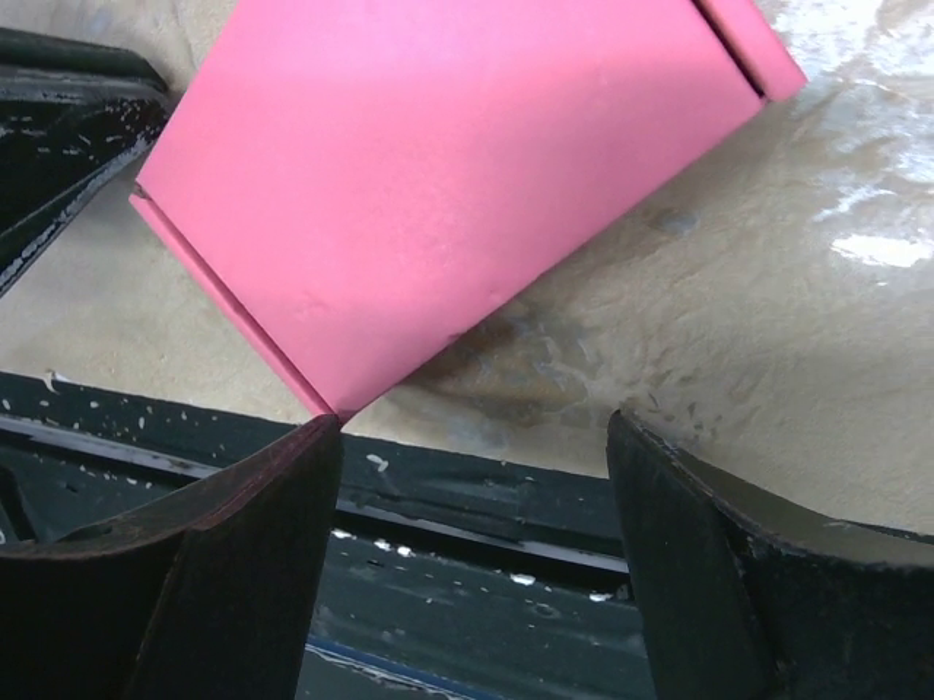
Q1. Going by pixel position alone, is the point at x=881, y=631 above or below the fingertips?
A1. below

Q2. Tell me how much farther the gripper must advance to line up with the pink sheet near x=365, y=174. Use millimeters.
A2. 24 mm

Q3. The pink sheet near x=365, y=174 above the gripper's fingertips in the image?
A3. yes

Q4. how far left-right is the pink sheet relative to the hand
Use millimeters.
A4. left: 22 mm

